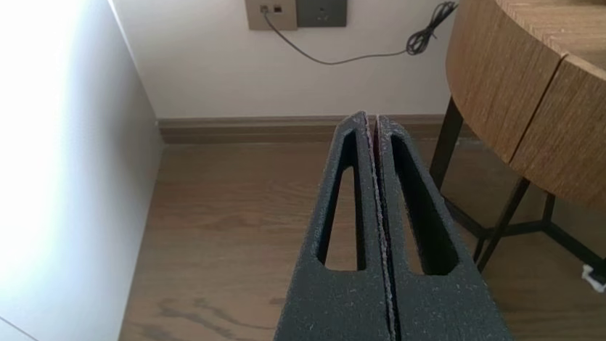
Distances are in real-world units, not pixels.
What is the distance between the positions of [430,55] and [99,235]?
662 mm

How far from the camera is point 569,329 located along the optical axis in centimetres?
79.1

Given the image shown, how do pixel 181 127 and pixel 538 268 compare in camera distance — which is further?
pixel 181 127

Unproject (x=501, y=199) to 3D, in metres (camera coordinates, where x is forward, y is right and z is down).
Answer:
(0.942, 0.405, 0.060)

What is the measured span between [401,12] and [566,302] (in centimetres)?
58.9

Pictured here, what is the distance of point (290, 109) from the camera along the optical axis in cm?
101.4

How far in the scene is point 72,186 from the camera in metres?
0.688

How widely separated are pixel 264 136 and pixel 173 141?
20.6cm

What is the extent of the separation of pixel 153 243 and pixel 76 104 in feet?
1.139

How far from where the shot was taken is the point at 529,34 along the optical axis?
1.286 ft

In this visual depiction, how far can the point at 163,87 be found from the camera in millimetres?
965

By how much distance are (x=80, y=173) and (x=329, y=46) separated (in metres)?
0.470

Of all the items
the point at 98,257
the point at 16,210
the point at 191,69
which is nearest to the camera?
the point at 16,210

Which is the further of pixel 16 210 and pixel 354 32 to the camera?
pixel 354 32

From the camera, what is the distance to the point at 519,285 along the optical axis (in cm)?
84.1

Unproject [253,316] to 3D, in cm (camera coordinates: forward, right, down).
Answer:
(84.8, -8.5, 25.5)

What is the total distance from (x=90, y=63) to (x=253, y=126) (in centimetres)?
39.0

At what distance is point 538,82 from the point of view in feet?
1.331

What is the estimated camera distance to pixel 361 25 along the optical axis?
2.727 ft

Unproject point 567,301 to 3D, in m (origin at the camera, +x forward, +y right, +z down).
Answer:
(0.819, 0.470, 0.233)

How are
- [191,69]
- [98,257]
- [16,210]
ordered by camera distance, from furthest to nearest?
[191,69] > [98,257] > [16,210]

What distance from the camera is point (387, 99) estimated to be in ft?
3.244

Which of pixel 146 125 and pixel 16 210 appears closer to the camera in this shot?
pixel 16 210
